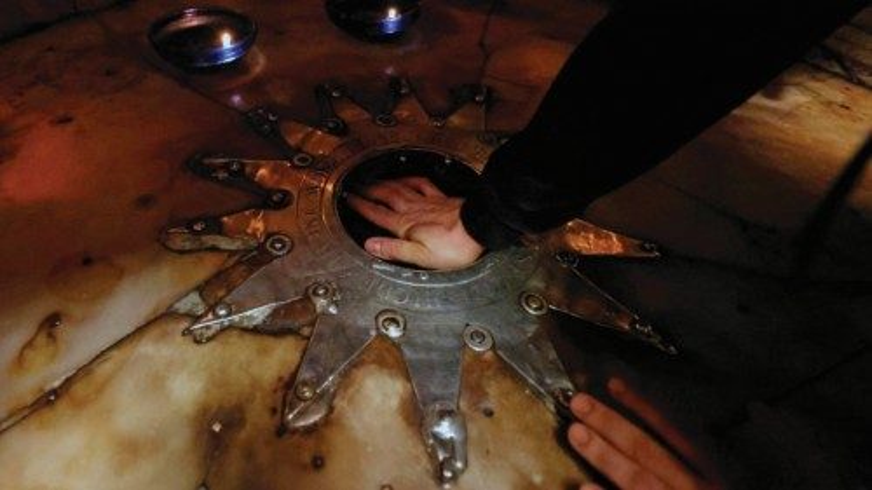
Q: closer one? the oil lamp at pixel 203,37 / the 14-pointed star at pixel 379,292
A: the 14-pointed star
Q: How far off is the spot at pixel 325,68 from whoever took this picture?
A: 95.4 cm
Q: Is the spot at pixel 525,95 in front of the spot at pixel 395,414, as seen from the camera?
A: no
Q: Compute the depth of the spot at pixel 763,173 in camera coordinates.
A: 90.1 cm
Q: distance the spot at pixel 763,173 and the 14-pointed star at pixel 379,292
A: 52.3 cm
